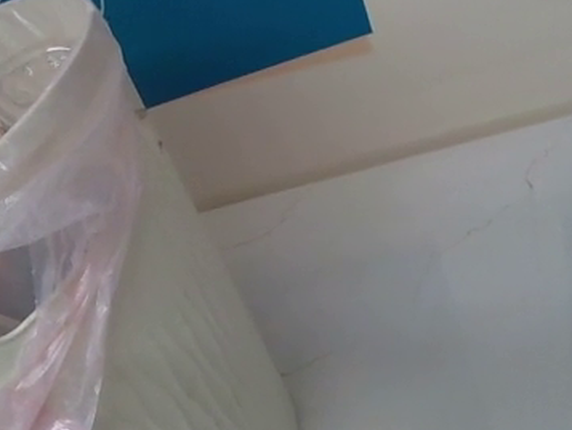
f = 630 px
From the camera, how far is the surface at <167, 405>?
27.5 centimeters.
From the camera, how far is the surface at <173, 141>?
62.9 centimeters.
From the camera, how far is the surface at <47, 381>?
22.0 centimeters.
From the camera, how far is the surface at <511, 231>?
49.8 centimeters.
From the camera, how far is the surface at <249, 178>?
65.1 centimeters.
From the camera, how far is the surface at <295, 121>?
60.5 centimeters.
